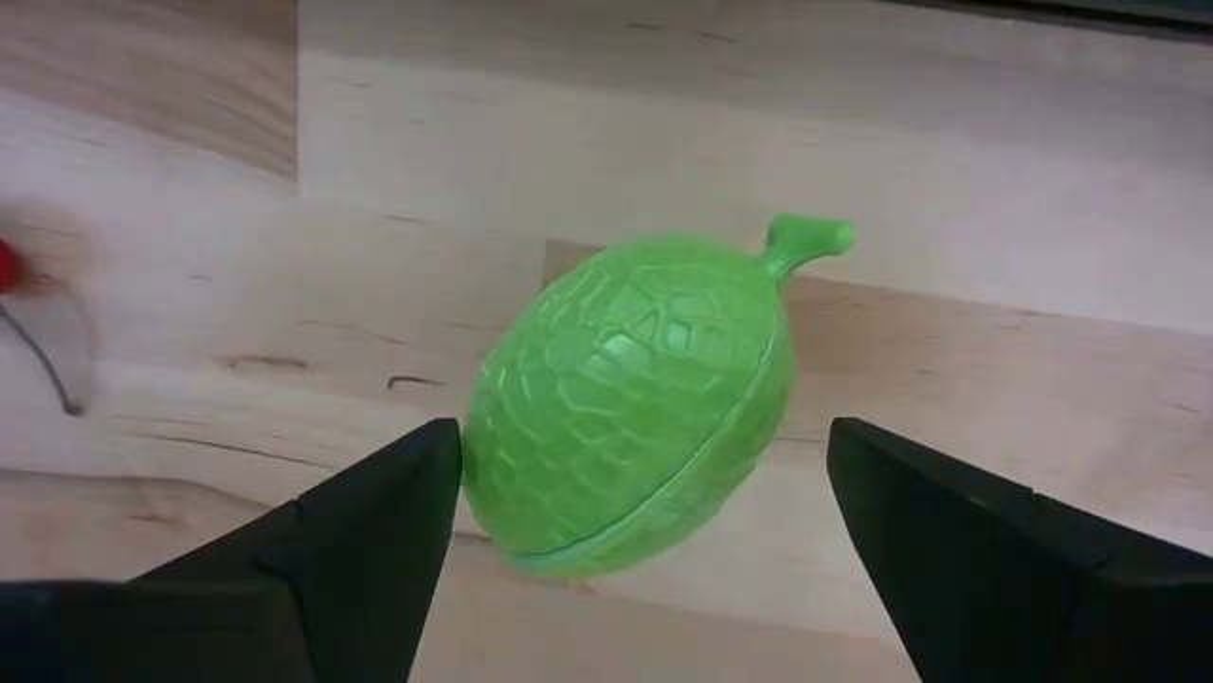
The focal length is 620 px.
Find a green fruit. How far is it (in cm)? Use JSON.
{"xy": [637, 372], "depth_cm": 9.2}
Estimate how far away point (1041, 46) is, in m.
0.11
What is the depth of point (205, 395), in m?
0.15
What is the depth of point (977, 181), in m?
0.12
